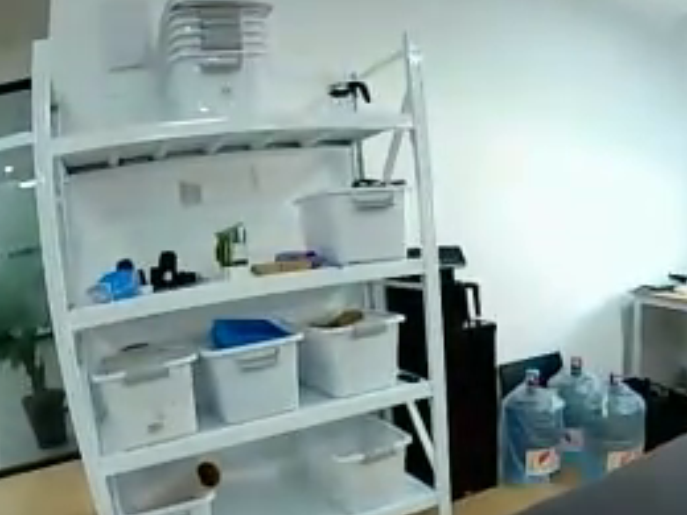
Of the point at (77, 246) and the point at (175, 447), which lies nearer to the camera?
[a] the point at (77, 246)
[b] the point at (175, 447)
b
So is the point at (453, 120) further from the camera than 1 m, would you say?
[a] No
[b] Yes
b
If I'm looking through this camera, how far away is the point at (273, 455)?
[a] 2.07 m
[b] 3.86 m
a
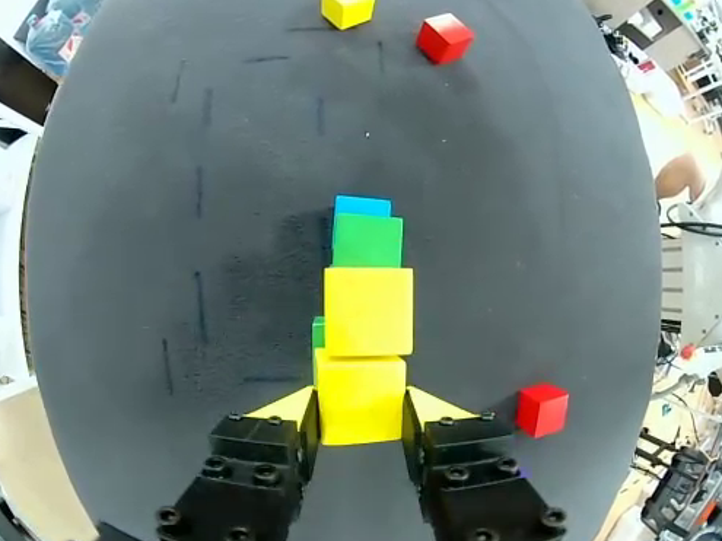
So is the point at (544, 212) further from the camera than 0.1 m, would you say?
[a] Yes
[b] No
a
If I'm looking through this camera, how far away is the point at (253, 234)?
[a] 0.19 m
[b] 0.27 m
a
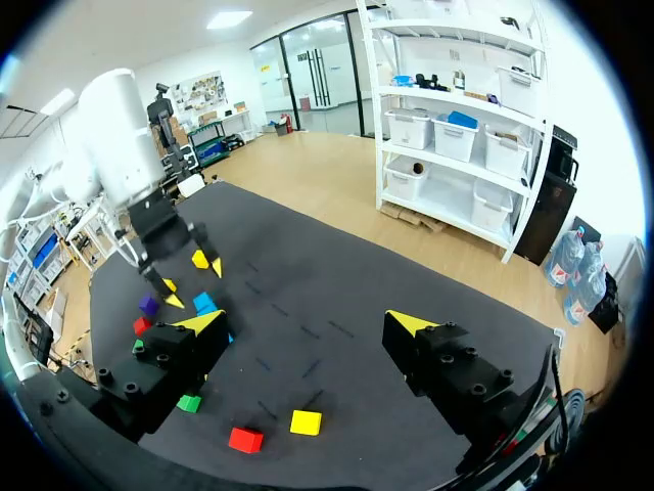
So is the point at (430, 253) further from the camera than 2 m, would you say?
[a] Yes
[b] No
b
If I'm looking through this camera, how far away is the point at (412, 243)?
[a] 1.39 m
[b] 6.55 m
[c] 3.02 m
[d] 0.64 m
a
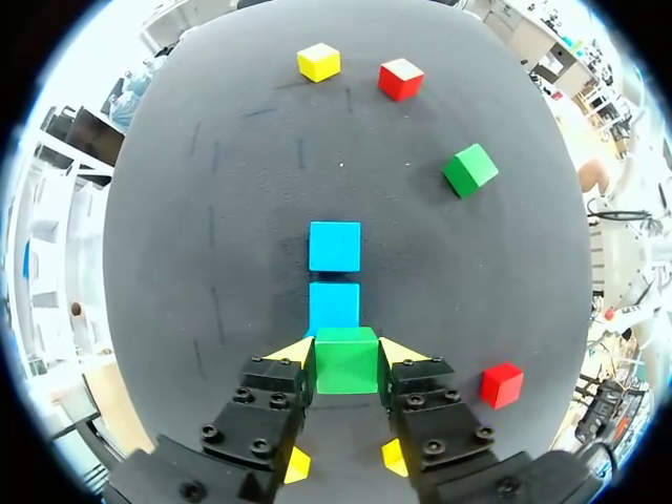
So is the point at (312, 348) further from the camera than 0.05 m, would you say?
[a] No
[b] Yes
b
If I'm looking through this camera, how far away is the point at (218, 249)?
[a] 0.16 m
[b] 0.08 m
a
